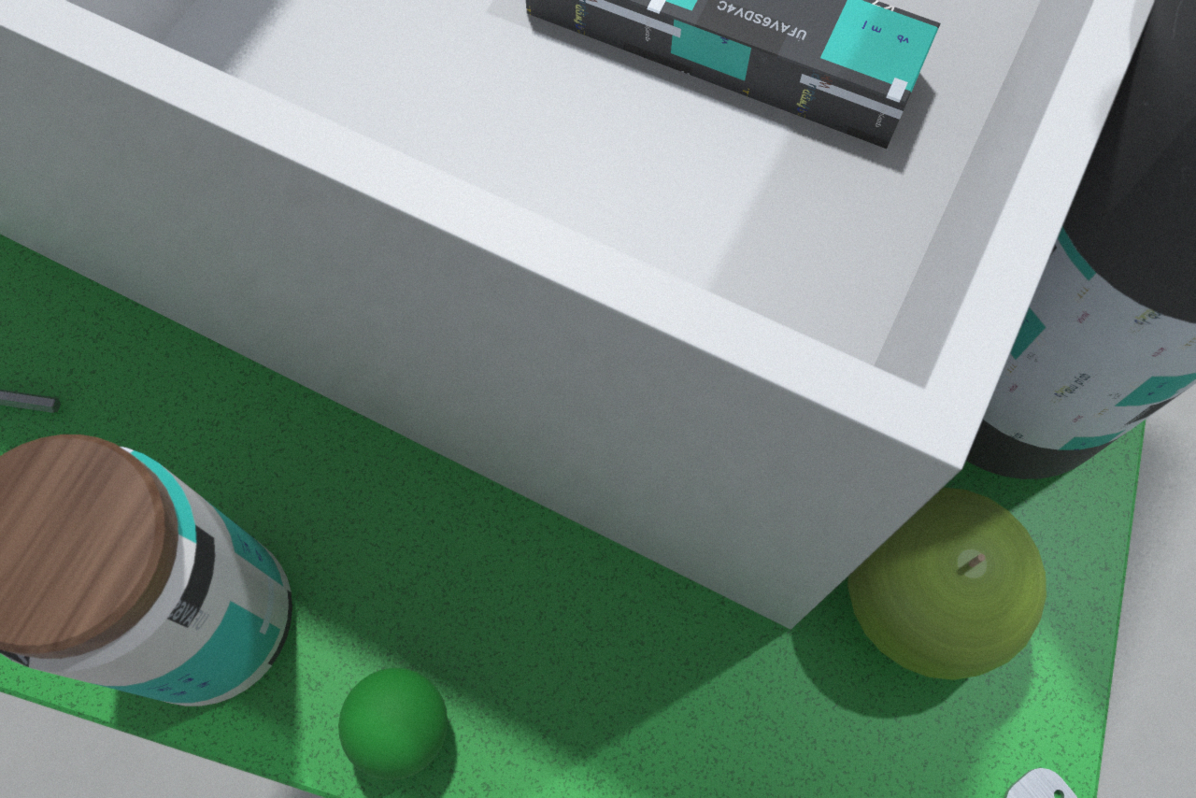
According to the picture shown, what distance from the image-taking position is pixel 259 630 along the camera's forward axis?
1.307 feet

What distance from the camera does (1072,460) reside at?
0.438 metres

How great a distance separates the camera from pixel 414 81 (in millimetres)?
527

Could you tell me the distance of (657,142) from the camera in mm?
515

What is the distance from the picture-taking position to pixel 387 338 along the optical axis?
1.153ft

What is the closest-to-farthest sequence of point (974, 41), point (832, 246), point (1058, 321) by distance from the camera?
point (1058, 321), point (832, 246), point (974, 41)

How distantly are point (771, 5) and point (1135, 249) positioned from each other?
24.9 cm

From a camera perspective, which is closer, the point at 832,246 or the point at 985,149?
the point at 985,149

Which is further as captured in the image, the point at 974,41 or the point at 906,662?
the point at 974,41

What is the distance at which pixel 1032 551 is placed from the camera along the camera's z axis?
0.393m

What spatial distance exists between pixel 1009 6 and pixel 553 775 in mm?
422

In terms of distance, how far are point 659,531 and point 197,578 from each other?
159mm

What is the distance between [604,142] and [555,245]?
0.910 feet

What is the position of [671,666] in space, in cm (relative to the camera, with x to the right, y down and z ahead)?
(2.9, 10.6, 43.3)

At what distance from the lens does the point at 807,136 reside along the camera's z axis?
516mm

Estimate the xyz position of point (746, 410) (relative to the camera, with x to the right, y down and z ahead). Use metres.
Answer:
(0.035, 0.003, 0.261)

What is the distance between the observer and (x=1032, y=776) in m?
0.416
